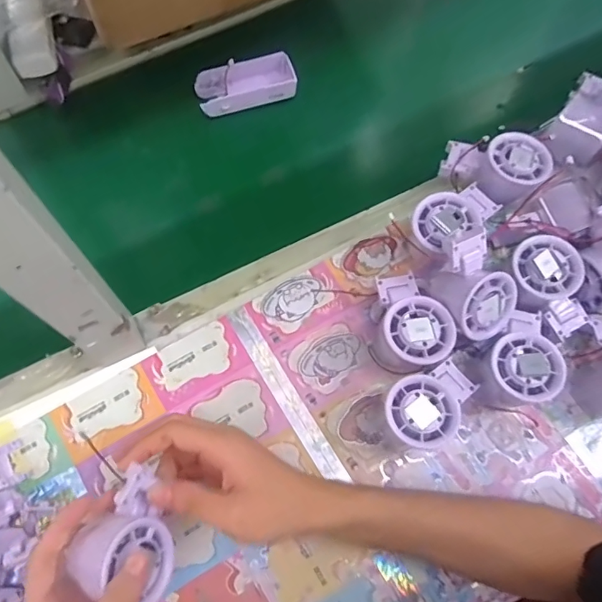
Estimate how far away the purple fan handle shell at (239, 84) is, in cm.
53.5
